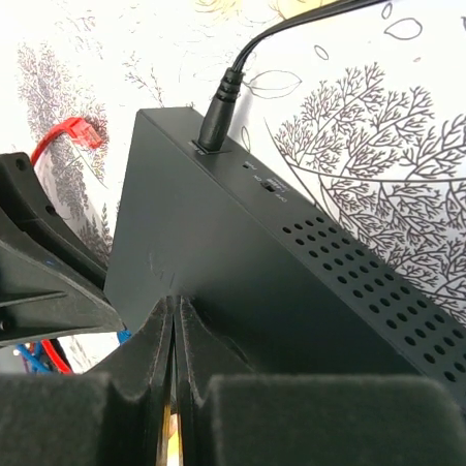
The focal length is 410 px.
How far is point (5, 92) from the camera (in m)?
0.344
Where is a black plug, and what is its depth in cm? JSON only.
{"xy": [216, 123], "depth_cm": 13.0}
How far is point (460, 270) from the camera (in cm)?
9.6
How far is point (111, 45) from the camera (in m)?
0.195
